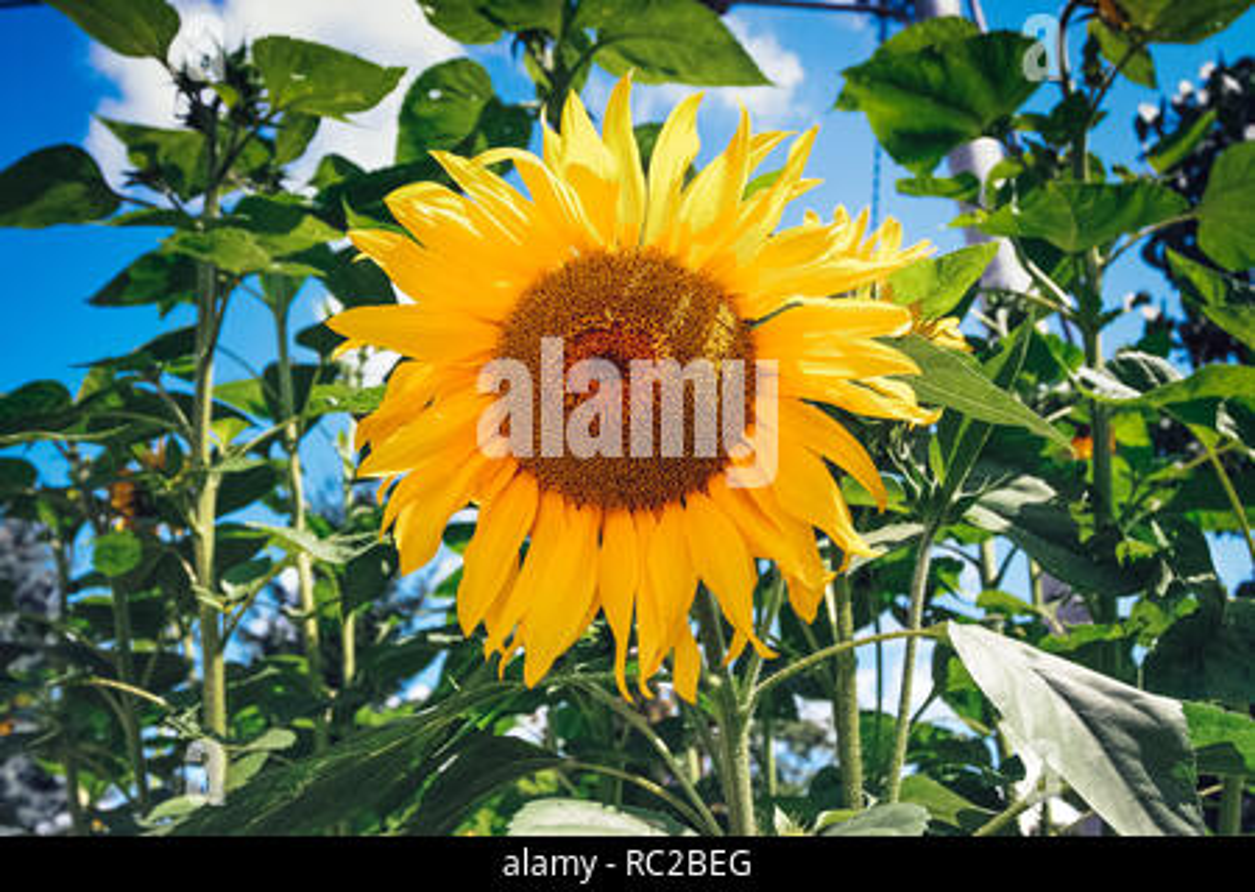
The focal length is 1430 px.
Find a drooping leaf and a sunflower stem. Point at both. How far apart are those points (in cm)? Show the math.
Drooping leaf: pixel (1091, 734), depth ≈ 48.8 cm
Sunflower stem: pixel (207, 472), depth ≈ 86.5 cm
Gap across the image ≈ 42.0 cm
Depth gap = 86.5 − 48.8 = 37.7 cm
Total distance = √(gap across the image² + depth gap²) = √(42.0² + 37.7²) = 56.4 cm
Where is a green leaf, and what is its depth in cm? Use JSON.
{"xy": [341, 776], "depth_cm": 54.2}
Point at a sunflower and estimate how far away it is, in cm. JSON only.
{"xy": [626, 313], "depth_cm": 53.4}
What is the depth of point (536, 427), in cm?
55.4
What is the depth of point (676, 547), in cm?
54.3
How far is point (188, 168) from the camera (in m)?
0.99
